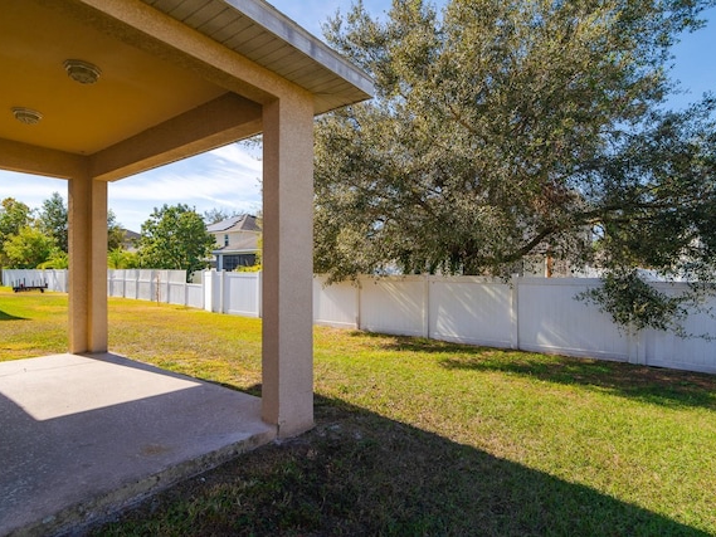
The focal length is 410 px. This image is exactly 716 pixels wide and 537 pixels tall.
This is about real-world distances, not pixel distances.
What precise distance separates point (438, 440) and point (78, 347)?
225 inches

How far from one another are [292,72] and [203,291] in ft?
42.9

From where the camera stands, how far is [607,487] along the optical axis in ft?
9.96

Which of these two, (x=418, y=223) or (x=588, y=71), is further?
(x=418, y=223)

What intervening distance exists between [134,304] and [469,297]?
45.5ft

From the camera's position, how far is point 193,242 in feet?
87.6

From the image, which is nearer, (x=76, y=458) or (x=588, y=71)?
(x=76, y=458)

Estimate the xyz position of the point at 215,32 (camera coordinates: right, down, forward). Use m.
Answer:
(-0.99, -1.65, 2.86)

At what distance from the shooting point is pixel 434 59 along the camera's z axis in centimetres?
728

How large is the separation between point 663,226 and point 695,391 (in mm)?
2352

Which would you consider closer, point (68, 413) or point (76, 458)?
point (76, 458)

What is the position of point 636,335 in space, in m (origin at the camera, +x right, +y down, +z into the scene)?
(4.61, 1.11, 6.96)

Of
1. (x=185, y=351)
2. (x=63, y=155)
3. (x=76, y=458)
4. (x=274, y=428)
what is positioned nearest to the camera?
(x=76, y=458)

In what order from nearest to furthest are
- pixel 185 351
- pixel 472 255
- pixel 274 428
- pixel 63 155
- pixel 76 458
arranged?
1. pixel 76 458
2. pixel 274 428
3. pixel 63 155
4. pixel 185 351
5. pixel 472 255

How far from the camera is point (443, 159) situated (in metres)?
6.75

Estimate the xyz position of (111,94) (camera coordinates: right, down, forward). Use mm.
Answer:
(-2404, -1692, 3969)

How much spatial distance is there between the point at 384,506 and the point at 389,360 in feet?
14.5

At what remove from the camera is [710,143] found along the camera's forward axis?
5941 millimetres

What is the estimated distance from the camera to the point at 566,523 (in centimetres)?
258

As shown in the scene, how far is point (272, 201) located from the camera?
3.53 meters

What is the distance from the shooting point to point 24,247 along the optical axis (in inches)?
1179

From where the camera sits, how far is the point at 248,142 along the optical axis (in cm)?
918

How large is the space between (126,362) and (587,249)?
7.90m
